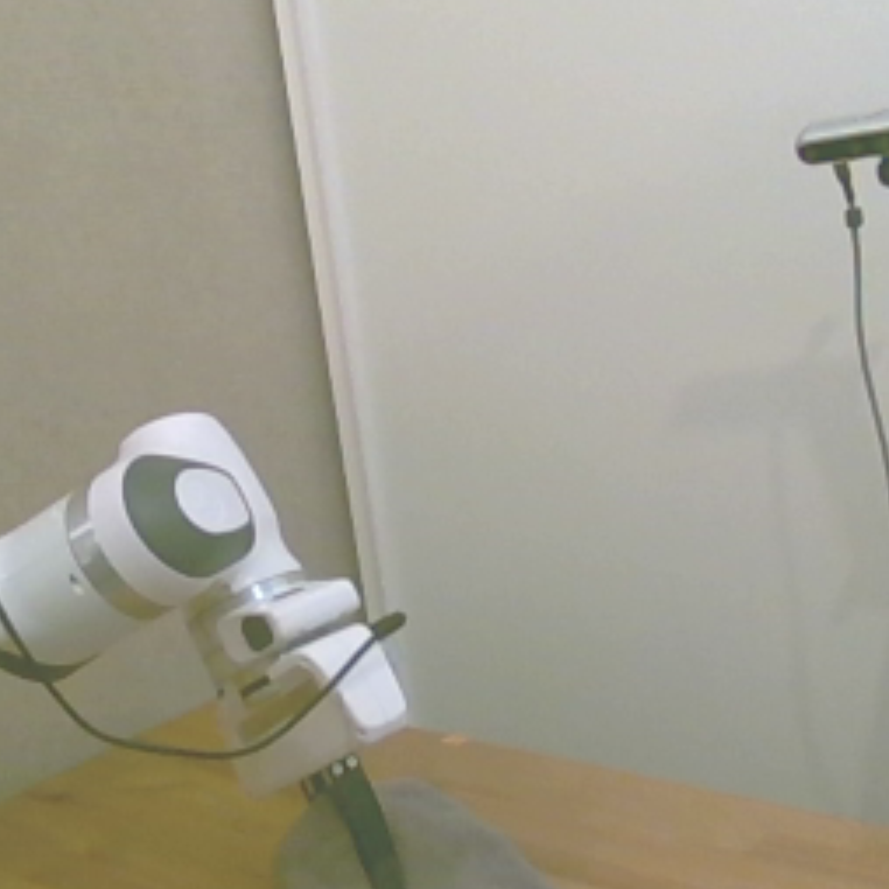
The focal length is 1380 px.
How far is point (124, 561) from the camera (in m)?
0.81
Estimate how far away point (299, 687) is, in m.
0.88
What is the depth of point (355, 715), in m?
0.83
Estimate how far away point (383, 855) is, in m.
0.90
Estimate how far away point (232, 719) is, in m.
0.97
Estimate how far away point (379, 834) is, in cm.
90.0
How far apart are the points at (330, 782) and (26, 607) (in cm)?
22.4
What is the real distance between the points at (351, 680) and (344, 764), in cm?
8.4
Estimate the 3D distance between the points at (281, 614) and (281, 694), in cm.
8.3
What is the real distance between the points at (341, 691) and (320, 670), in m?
0.02
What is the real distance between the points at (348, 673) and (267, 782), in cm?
16.3
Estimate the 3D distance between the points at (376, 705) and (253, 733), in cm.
15.5
